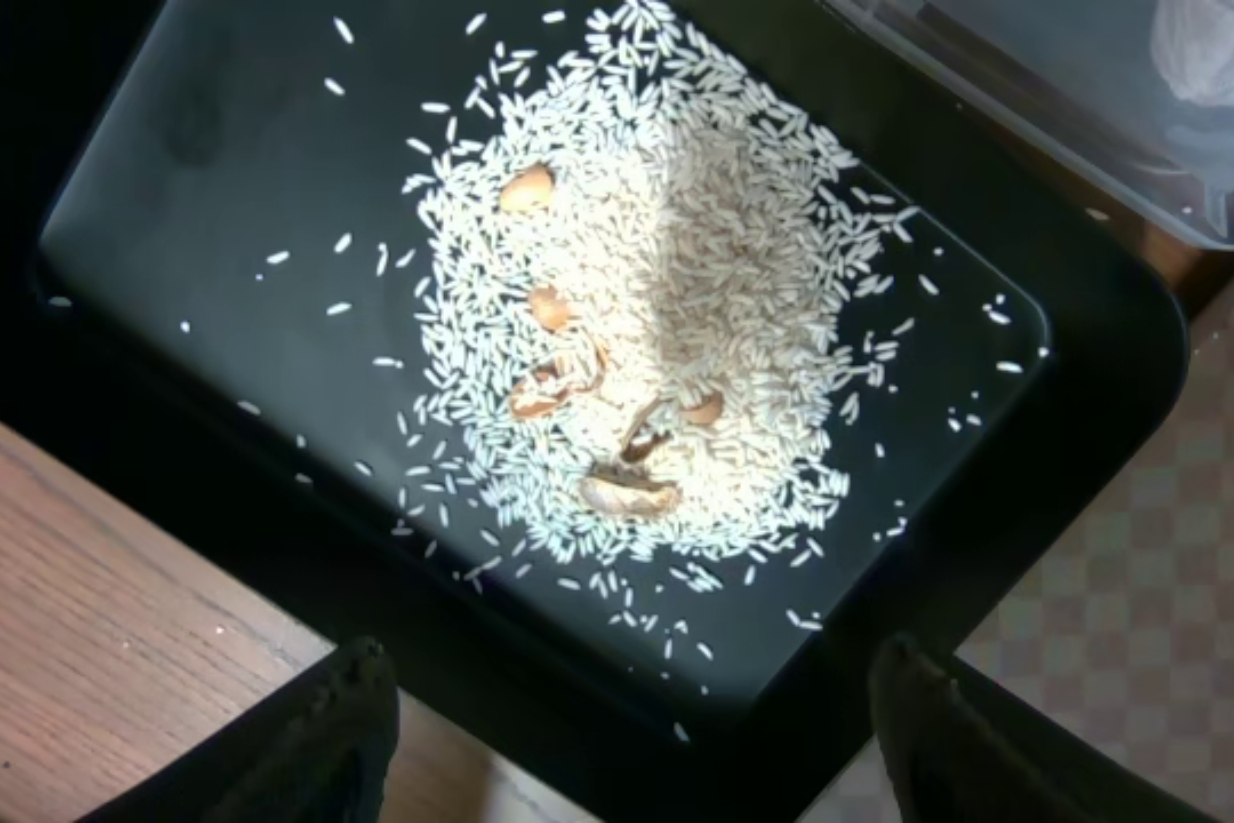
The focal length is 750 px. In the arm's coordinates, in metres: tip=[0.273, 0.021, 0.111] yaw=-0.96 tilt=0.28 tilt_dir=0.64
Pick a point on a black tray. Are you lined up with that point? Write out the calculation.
Black tray: at (90, 376)
Where the gripper would land: (627, 460)
Offset right in the image ≈ -0.150 m
Offset up in the image ≈ 0.023 m
Image right, in the arm's axes = (cos(yaw), sin(yaw)) = (cos(-0.96), sin(-0.96)) = (0.574, -0.819)
Image up, in the arm's axes = (-sin(yaw), cos(yaw)) = (0.819, 0.574)
Move = offset right × image right + offset up × image up = -0.150 × (0.574, -0.819) + 0.023 × (0.819, 0.574) = (-0.067, 0.136) m
Goal = tip + move = (0.273, 0.021) + (-0.067, 0.136) = (0.206, 0.157) m
Length of the move = √((-0.067)² + 0.136²) = 0.152 m
Lined up (within 0.02 m)? 0.152 ≥ 0.02, so no
